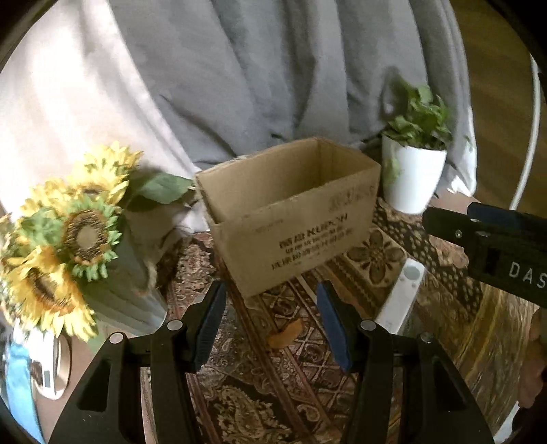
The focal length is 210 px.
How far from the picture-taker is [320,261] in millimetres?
317

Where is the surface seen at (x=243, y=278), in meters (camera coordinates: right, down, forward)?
(-0.036, 0.059, 0.264)

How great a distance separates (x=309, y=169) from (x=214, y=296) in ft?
1.100

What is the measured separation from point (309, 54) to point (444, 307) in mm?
440

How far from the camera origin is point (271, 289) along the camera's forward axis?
1.020ft

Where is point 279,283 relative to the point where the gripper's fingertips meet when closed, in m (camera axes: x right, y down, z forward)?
(0.012, 0.043, 0.178)

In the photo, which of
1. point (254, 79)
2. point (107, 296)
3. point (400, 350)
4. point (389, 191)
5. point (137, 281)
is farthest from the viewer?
point (389, 191)

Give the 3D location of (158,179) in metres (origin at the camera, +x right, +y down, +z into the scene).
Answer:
(-0.167, -0.078, 0.272)

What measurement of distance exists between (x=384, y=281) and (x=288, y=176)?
245mm

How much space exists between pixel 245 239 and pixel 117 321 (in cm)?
21.2

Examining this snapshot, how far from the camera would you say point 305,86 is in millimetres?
291

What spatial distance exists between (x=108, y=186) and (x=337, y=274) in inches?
12.94

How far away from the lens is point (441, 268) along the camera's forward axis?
26.8cm

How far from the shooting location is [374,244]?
0.340 meters

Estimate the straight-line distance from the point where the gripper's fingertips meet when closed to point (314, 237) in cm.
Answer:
15.6

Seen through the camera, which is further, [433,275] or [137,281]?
[433,275]

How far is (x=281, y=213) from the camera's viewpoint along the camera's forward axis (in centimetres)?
22.2

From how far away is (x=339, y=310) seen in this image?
8.7 cm

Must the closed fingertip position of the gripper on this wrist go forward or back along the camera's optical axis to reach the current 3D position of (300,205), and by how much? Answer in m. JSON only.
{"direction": "forward", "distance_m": 0.095}

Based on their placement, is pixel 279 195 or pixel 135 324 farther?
pixel 279 195

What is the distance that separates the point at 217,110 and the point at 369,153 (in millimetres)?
375

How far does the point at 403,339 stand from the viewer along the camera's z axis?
6.7 cm

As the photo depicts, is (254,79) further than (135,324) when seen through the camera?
Yes

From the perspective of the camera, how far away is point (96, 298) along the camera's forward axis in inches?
6.54

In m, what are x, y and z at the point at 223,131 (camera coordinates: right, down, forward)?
(-0.075, -0.160, 0.300)

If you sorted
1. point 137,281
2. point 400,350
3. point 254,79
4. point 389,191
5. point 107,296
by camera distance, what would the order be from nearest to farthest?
1. point 400,350
2. point 107,296
3. point 137,281
4. point 254,79
5. point 389,191

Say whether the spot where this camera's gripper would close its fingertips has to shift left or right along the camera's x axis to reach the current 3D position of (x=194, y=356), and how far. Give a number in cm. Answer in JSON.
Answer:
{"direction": "left", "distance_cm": 2.8}
